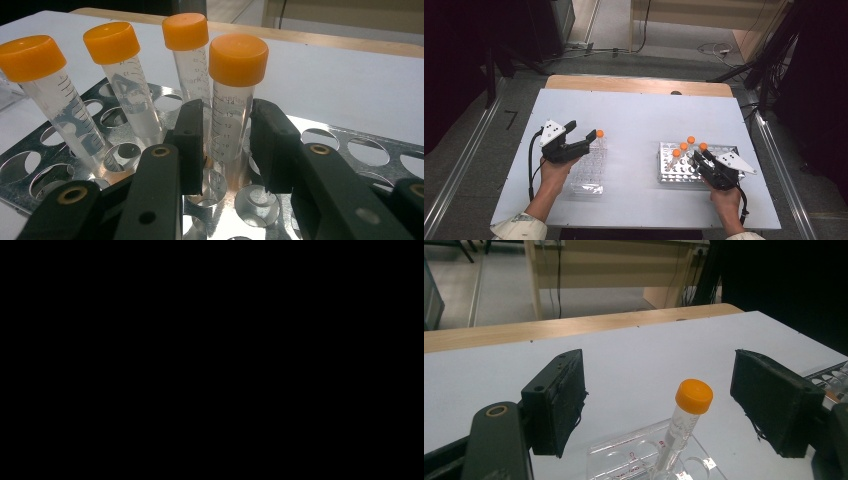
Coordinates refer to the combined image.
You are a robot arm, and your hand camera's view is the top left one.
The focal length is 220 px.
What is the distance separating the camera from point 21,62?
0.078 metres

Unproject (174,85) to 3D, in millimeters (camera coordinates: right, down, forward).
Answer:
(-49, -45, 285)

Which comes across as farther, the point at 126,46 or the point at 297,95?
the point at 297,95

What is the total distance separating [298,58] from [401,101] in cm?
13.8

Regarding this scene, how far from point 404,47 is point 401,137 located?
275mm

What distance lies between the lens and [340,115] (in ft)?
0.774

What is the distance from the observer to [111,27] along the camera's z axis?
9.2 cm

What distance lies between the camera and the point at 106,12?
561mm

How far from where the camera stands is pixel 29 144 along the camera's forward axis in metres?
0.119

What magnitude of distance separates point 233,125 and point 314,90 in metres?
0.226

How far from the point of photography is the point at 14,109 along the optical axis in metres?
0.256

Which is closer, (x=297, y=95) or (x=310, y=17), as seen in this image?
(x=297, y=95)

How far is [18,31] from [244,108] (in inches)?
22.12

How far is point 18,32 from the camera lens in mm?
427

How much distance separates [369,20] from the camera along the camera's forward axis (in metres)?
1.237

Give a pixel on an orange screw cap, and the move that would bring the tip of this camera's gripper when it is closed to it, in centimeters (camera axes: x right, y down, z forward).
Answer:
[238, 63], offset (-0.1, -2.3, -5.0)

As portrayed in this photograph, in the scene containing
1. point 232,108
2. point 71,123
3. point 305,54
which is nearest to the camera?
point 232,108

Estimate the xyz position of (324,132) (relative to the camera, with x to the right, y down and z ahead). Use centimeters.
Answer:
(6.3, 0.7, 12.1)
